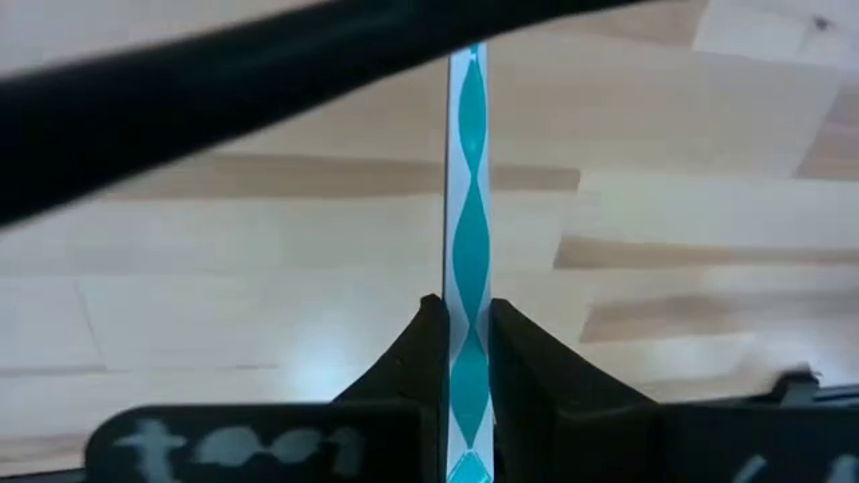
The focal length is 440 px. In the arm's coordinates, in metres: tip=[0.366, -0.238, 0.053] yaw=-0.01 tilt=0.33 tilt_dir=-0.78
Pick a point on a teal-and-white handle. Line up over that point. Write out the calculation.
Teal-and-white handle: pixel (467, 201)
Where the gripper would land: (422, 214)
Gap right in the picture ≈ 0.000 m
Gap up in the picture ≈ 0.029 m
Picture right, in the arm's axes = (cos(yaw), sin(yaw)) = (cos(-0.01), sin(-0.01)) = (1.000, -0.010)
Picture up, in the arm's axes = (-sin(yaw), cos(yaw)) = (0.010, 1.000)
Move = gap right × picture right + gap up × picture up = 0.000 × (1.000, -0.010) + 0.029 × (0.010, 1.000) = (0.000, 0.029) m
New position = tip + move = (0.366, -0.238) + (0.000, 0.029) = (0.366, -0.209) m
Distance to move = √(0.000² + 0.029²) = 0.029 m
Lined up to begin with (within 0.02 m)? 0.029 ≥ 0.02, so no
